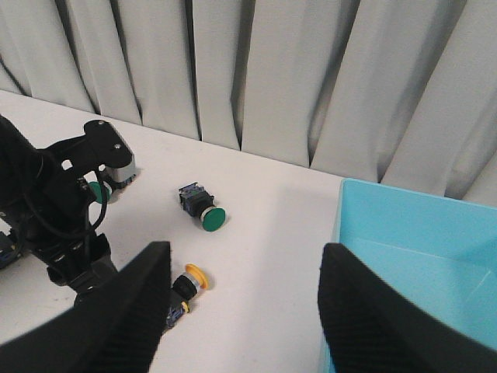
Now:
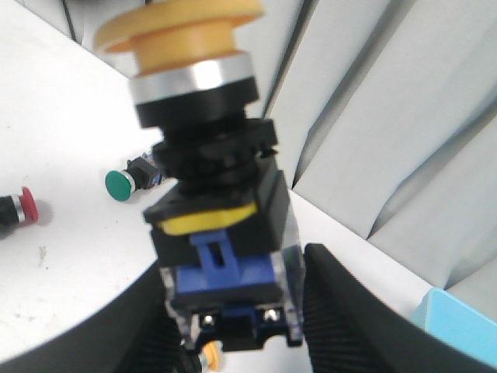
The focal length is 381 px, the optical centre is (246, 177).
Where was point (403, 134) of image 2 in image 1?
[293, 77]
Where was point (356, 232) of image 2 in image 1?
[300, 165]
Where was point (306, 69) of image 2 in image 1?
[206, 54]
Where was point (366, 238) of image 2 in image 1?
[308, 167]
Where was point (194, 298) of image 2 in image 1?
moved
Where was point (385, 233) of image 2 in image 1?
[318, 156]
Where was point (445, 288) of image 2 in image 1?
[380, 182]
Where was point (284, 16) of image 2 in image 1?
[174, 20]
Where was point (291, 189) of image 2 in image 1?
[240, 150]
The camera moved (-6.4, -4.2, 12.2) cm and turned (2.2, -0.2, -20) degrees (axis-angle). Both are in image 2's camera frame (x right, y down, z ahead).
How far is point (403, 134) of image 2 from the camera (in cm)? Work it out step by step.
Match in image 1: (293, 77)
Lens distortion: small
With the camera's turn undone = (293, 77) rotated by (-2.2, 0.2, 20) degrees = (323, 114)
Parallax in x = 323 − 403 = -80 px
Pixels from centre = 323 − 246 = 77 px
Depth = (focal length × move right − pixels from centre × move ahead) ÷ parallax = (381 × (-6.4) − 77 × 12.2) ÷ (-80) = (-2438.4 − 939.4) ÷ (-80) = -3377.8 ÷ (-80) = 42.2 cm
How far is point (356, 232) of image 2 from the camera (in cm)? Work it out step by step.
Match in image 1: (300, 165)
Lens distortion: small
With the camera's turn undone = (300, 165) rotated by (-2.2, 0.2, 20) degrees = (300, 199)
Parallax in x = 300 − 356 = -56 px
Pixels from centre = 300 − 246 = 54 px
Depth = (focal length × move right − pixels from centre × move ahead) ÷ parallax = (381 × (-6.4) − 54 × 12.2) ÷ (-56) = (-2438.4 − 658.8) ÷ (-56) = -3097.2 ÷ (-56) = 55.3 cm
